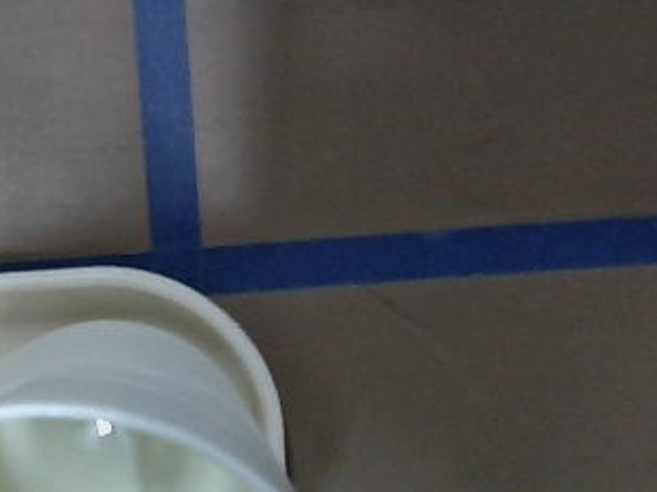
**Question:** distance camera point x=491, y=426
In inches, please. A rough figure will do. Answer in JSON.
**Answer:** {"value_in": 8}

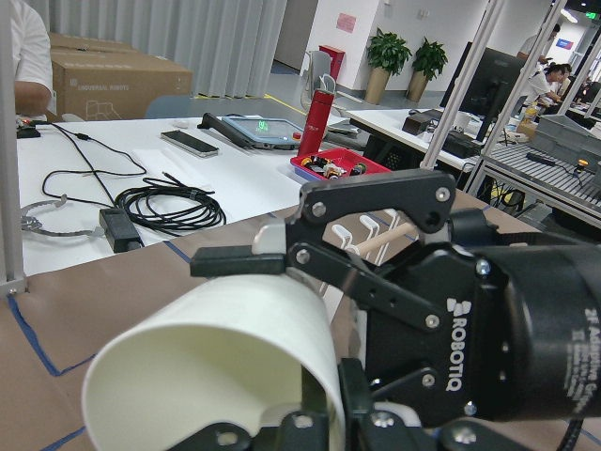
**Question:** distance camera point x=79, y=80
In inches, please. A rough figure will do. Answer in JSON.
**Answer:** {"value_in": 100}

